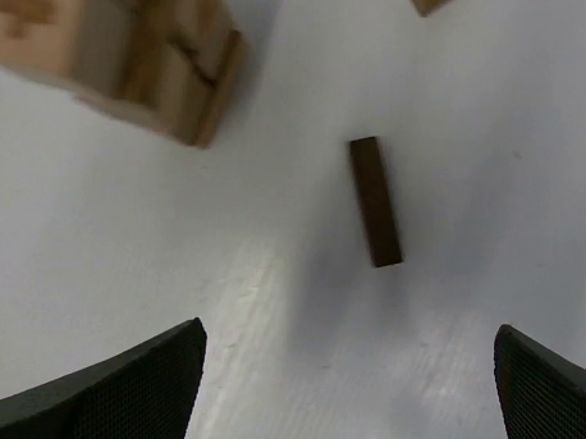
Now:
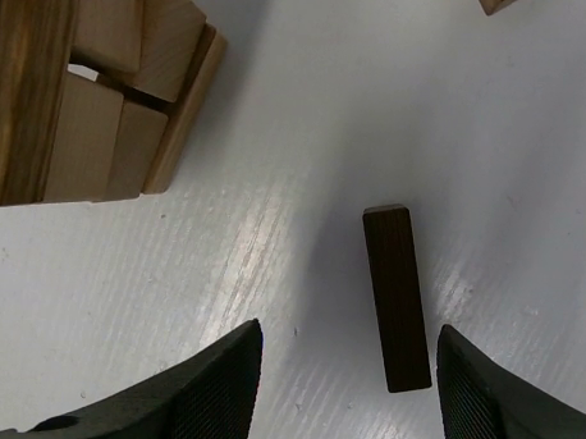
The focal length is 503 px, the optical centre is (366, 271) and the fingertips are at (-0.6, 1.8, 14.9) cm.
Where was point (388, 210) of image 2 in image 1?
[364, 138]
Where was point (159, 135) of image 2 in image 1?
[203, 102]
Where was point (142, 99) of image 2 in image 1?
[196, 76]
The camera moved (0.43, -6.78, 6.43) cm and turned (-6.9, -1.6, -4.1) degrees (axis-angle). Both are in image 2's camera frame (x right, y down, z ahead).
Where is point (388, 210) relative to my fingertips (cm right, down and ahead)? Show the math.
In image 1: (364, 138)
Lens distortion: small
With the camera's turn undone = (364, 138) rotated by (6.9, 1.6, 4.1) degrees = (390, 71)
Shift in y = 71 - 210 = -139 px
Pixels from centre = 71 - 271 = -200 px
Depth = (focal length * move down - pixels from centre * move ahead) / shift = (503 * (-6.78) - (-200) * 6.43) / (-139) = (-3410.34 - (-1286)) / (-139) = -2124.34 / (-139) = 15.3 cm
Right of the camera = (x - centre x) * depth / focal length = (388 - 366) * 15.3 / 503 = 0.7 cm
Down from the camera = (y - centre y) * depth / focal length = (210 - 271) * 15.3 / 503 = -1.9 cm
From the fingertips = (right, down, depth) - fingertips = (0.7, -1.9, 15.3) - (-0.6, 1.8, 14.9) = (1.3, -3.7, 0.4) cm
Would closing now pinch that exact spot? no
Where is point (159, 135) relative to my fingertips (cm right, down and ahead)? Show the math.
In image 1: (203, 102)
Lens distortion: small
With the camera's turn undone = (203, 102) rotated by (6.9, 1.6, 4.1) degrees = (226, 22)
Shift in y = 22 - 135 = -113 px
Pixels from centre = 22 - 271 = -249 px
Depth = (focal length * move down - pixels from centre * move ahead) / shift = (503 * (-6.78) - (-249) * 6.43) / (-113) = (-3410.34 - (-1601.07)) / (-113) = -1809.27 / (-113) = 16.0 cm
Right of the camera = (x - centre x) * depth / focal length = (159 - 366) * 16.0 / 503 = -6.6 cm
Down from the camera = (y - centre y) * depth / focal length = (135 - 271) * 16.0 / 503 = -4.3 cm
From the fingertips = (right, down, depth) - fingertips = (-6.6, -4.3, 16.0) - (-0.6, 1.8, 14.9) = (-6.0, -6.1, 1.1) cm
Would closing now pinch that exact spot? no
